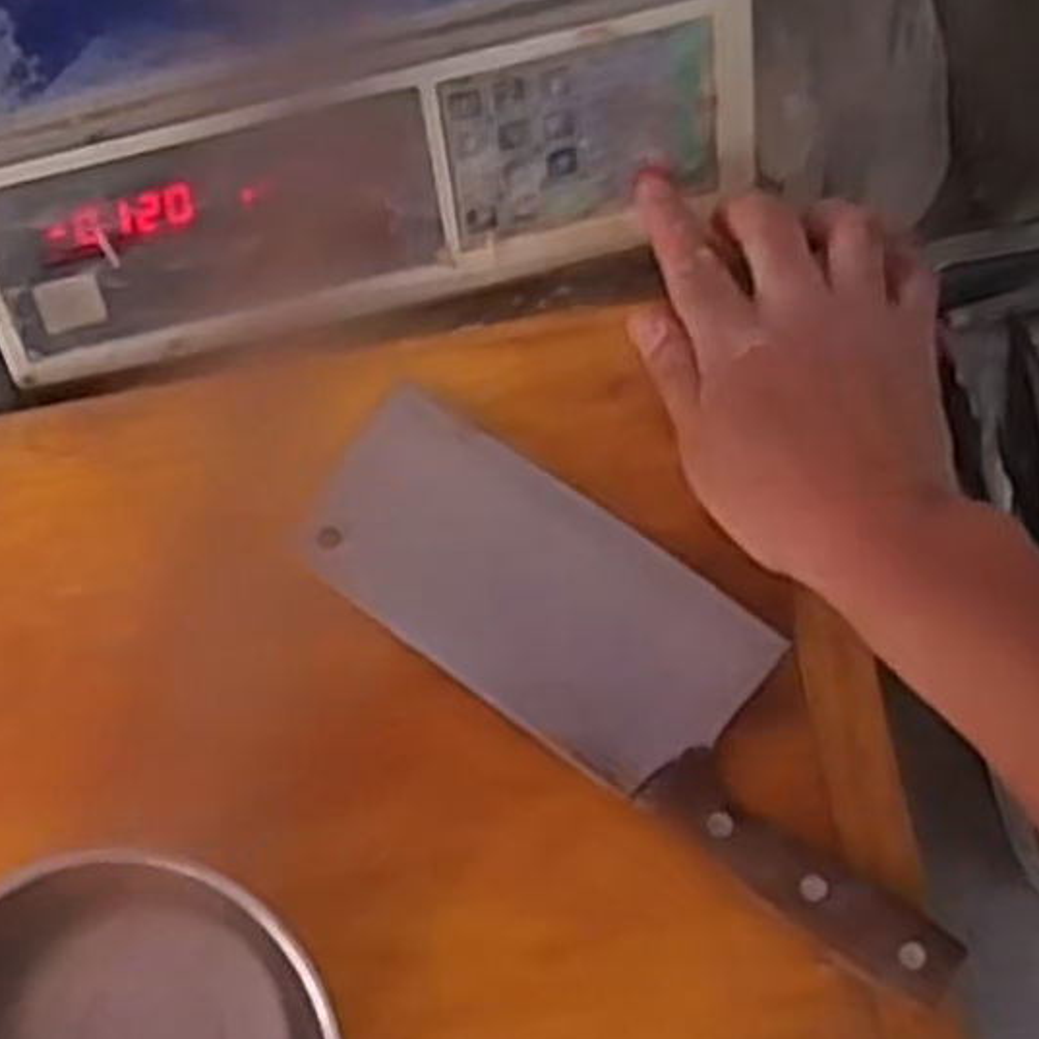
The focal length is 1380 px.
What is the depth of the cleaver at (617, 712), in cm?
54.7
